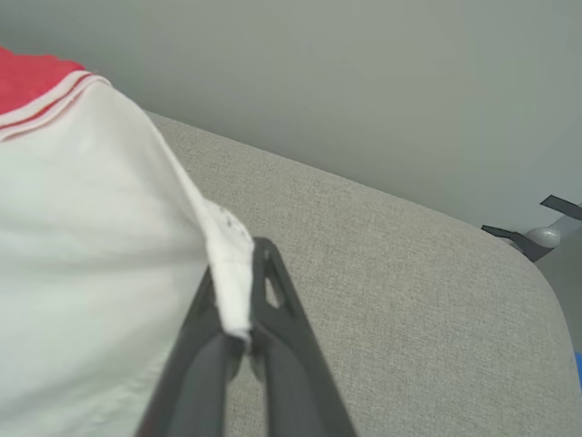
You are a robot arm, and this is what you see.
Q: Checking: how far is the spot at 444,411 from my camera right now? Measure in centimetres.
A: It's 30.9 cm away.
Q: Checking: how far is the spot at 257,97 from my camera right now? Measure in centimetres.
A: It's 56.9 cm away.
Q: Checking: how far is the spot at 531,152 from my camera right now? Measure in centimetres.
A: It's 54.4 cm away.
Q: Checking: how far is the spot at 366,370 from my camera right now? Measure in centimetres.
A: It's 30.3 cm away.
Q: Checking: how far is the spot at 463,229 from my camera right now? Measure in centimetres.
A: It's 43.8 cm away.
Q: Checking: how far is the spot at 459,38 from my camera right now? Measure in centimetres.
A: It's 45.9 cm away.
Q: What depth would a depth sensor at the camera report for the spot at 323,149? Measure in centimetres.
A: 61.1 cm, roughly.
